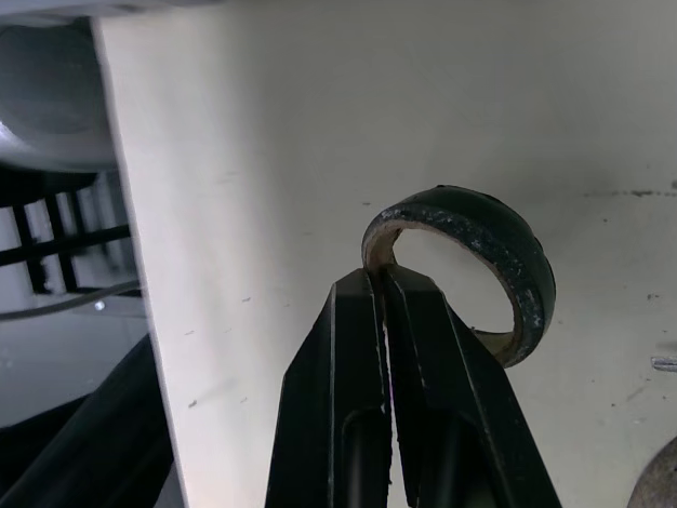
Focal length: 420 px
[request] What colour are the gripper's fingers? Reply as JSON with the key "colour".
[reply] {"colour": "black"}
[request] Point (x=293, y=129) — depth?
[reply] ~11.5 centimeters
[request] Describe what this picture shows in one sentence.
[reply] A dark gripper holds the edge of a worn, ring-shaped object above a pale, marked surface, with dark items visible off to the left.
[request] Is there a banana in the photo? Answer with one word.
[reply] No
